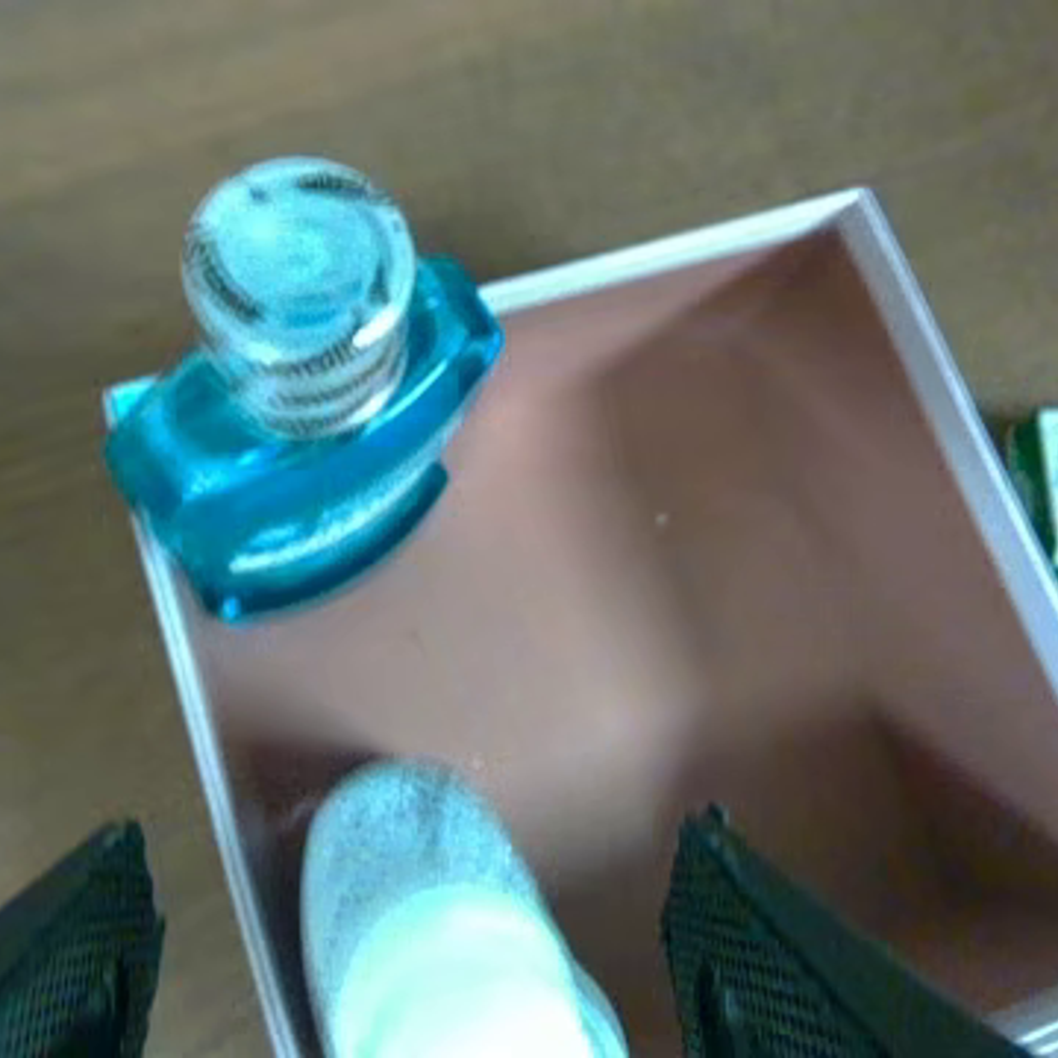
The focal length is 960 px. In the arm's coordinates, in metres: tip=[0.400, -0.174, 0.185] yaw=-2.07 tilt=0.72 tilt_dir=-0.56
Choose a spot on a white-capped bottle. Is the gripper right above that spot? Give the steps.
White-capped bottle: at (424, 936)
Where the gripper would land: (377, 817)
Gap right in the image ≈ 0.006 m
Gap up in the image ≈ -0.016 m
Image right, in the arm's axes = (cos(yaw), sin(yaw)) = (cos(-2.07), sin(-2.07)) = (-0.479, -0.878)
Image up, in the arm's axes = (-sin(yaw), cos(yaw)) = (0.878, -0.479)
Move = gap right · image right + gap up · image up = 0.006 · (-0.479, -0.878) + (-0.016) · (0.878, -0.479) = (-0.017, 0.002) m
Target = tip + move = (0.400, -0.174) + (-0.017, 0.002) = (0.383, -0.172) m
Distance to move = √((-0.017)² + 0.002²) = 0.017 m
Lined up (within 0.02 m)? 0.017 < 0.02, so yes
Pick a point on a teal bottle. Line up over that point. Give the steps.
Teal bottle: at (310, 389)
Where the gripper would land: (377, 817)
Gap right in the image ≈ -0.014 m
Gap up in the image ≈ 0.064 m
Image right, in the arm's axes = (cos(yaw), sin(yaw)) = (cos(-2.07), sin(-2.07)) = (-0.479, -0.878)
Image up, in the arm's axes = (-sin(yaw), cos(yaw)) = (0.878, -0.479)
Move = gap right · image right + gap up · image up = -0.014 · (-0.479, -0.878) + 0.064 · (0.878, -0.479) = (0.063, -0.018) m
Target = tip + move = (0.400, -0.174) + (0.063, -0.018) = (0.463, -0.192) m
Distance to move = √(0.063² + (-0.018)²) = 0.066 m
Lined up already (within 0.02 m)? 0.066 ≥ 0.02, so no
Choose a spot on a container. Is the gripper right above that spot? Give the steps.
Container: at (1006, 633)
Where the gripper would land: (377, 817)
Gap right in the image ≈ 0.154 m
Gap up in the image ≈ 0.046 m
Image right, in the arm's axes = (cos(yaw), sin(yaw)) = (cos(-2.07), sin(-2.07)) = (-0.479, -0.878)
Image up, in the arm's axes = (-sin(yaw), cos(yaw)) = (0.878, -0.479)
Move = gap right · image right + gap up · image up = 0.154 · (-0.479, -0.878) + 0.046 · (0.878, -0.479) = (-0.033, -0.157) m
Target = tip + move = (0.400, -0.174) + (-0.033, -0.157) = (0.367, -0.331) m
Distance to move = √((-0.033)² + (-0.157)²) = 0.160 m
Lined up (within 0.02 m)? 0.160 ≥ 0.02, so no
